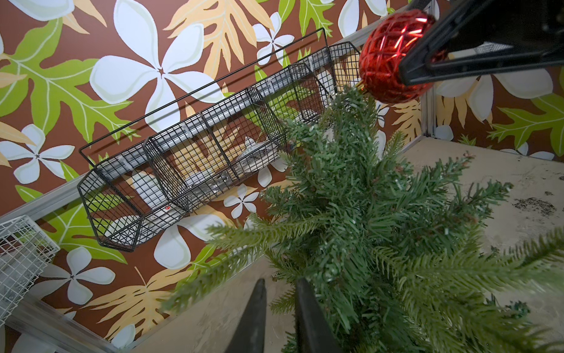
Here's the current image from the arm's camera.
distant one of the surface at (514,113), the surface at (184,289): surface at (514,113)
the surface at (43,348) distance from lens (centimetres): 43.6
camera-to-surface at (239,295) distance (centimetres): 52.7
